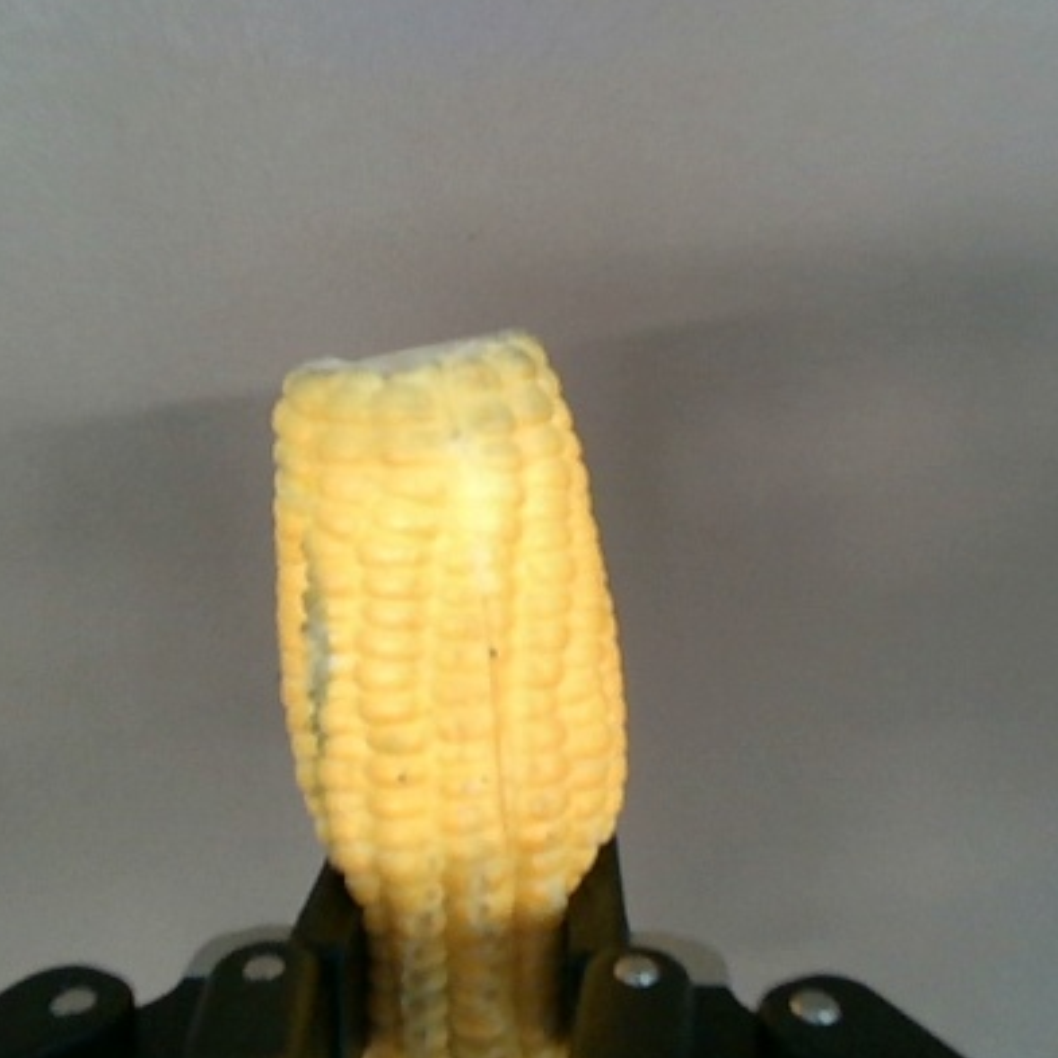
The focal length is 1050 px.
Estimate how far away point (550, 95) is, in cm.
19.8
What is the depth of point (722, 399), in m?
0.218
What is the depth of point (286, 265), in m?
0.204
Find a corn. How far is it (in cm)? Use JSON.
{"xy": [450, 663], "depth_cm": 12.0}
